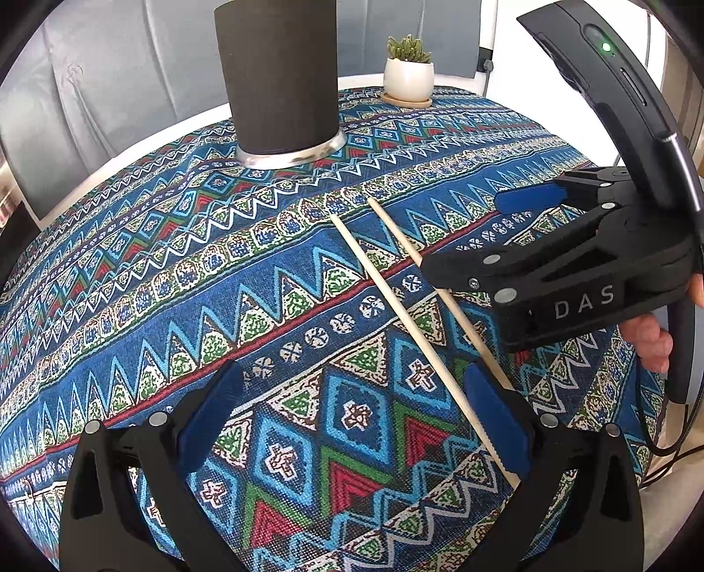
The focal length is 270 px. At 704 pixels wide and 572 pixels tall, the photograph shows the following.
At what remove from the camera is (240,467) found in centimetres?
8.9

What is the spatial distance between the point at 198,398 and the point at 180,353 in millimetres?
56

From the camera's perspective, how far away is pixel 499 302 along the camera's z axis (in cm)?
7.0

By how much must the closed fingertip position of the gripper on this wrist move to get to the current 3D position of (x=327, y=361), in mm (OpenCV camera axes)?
(-10, -1, -12)

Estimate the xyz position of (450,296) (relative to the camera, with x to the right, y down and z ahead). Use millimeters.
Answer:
(53, 5, 136)

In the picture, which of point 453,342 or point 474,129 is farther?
point 474,129

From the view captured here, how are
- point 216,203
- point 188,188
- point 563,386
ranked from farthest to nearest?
point 188,188 > point 216,203 > point 563,386

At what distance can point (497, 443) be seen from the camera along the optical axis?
0.230 feet

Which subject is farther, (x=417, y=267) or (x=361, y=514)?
(x=417, y=267)

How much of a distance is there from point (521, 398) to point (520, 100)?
0.868 m

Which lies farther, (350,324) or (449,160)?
(449,160)

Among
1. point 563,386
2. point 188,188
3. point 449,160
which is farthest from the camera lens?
point 449,160

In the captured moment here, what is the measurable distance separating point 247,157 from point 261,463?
251 mm

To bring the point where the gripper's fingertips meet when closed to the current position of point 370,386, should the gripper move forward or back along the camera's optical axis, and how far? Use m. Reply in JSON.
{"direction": "back", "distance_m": 0.018}

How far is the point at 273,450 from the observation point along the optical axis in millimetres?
95

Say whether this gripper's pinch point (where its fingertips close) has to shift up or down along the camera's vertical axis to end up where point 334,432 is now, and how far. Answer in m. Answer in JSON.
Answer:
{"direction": "down", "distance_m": 0.025}

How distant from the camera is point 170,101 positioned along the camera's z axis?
311mm

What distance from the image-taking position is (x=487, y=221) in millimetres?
175

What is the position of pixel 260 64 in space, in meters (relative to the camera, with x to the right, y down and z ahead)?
(-0.071, -0.176, 0.151)

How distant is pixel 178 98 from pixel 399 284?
497mm

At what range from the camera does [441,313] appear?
0.133 metres

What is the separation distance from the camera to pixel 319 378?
114mm

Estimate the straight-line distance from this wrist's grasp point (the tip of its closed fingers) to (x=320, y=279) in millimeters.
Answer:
45

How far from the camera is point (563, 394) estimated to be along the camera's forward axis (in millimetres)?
100

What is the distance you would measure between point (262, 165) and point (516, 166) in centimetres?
26.3

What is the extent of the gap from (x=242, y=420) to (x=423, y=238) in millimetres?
143

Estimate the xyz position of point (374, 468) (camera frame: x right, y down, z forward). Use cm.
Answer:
(0.9, 7.3, 9.1)
